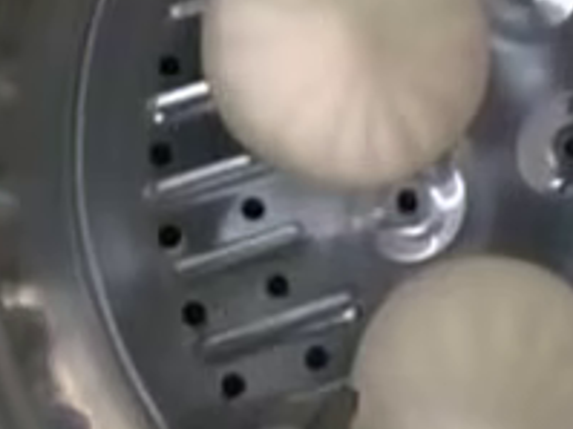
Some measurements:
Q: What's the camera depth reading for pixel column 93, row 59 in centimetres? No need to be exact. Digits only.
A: 28
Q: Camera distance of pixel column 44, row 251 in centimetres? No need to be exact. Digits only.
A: 25
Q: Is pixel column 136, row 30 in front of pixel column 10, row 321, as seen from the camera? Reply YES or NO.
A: NO
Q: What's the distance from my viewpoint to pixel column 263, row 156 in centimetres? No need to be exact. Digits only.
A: 26
